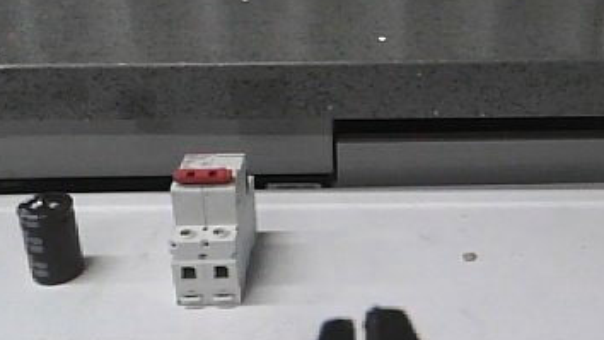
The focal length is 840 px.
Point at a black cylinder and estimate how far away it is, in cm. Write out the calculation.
Pixel: (48, 228)
Opposite edges: (42, 193), (61, 282)
Span in pixels = √((61 - 42)² + (282 - 193)²) = 91 px
Real span ≈ 5.2 cm
Distance = focal length × real span / span in pixels = 840 × 5.2 / 91 = 48.0 cm
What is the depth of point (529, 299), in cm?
46.3
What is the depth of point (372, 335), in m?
0.108
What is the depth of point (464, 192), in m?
0.575
